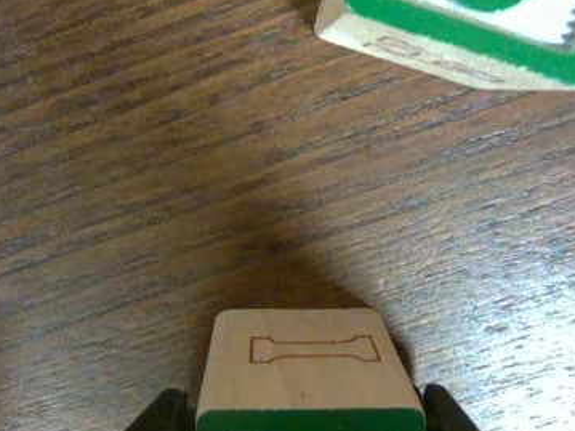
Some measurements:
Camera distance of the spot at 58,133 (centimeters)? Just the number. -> 9.3
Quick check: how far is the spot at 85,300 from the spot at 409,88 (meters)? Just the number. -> 0.073
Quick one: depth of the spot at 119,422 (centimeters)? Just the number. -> 7.4
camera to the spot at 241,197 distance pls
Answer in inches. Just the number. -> 3.8
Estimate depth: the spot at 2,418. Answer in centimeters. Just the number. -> 10.6
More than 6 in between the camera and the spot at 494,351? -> no
